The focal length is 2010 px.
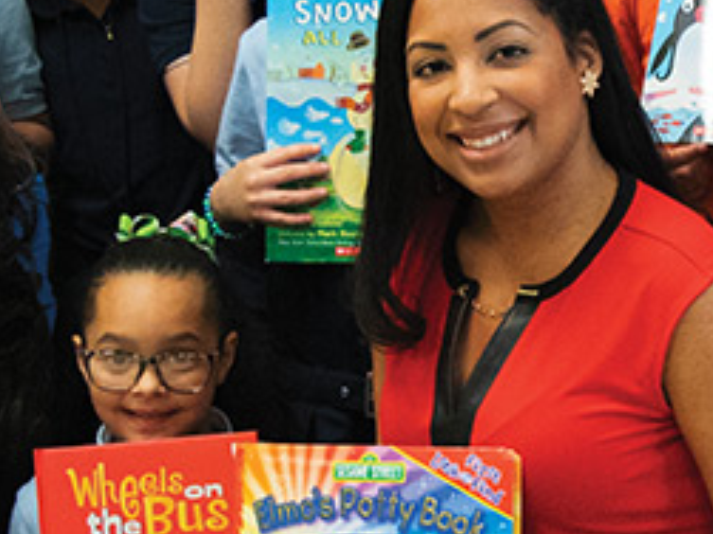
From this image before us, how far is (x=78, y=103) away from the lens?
9.63 feet

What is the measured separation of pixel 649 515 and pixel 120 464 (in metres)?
0.56

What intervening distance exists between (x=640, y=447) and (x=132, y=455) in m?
0.55

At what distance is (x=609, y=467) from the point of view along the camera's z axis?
69.2 inches

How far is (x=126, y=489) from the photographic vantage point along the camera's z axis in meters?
2.04

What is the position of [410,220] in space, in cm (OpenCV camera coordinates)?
(5, -5, 194)

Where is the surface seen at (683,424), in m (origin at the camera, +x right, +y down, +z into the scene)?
(0.29, 0.14, 1.75)

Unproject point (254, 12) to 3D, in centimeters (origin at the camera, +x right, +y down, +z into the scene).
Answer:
(-14, -35, 277)

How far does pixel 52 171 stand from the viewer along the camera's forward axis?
2978mm

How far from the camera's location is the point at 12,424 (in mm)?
2241

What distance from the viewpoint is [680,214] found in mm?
1827

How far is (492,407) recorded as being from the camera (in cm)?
180

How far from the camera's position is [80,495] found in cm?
204

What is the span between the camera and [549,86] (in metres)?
1.79

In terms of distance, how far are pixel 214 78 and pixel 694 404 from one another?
44.7 inches
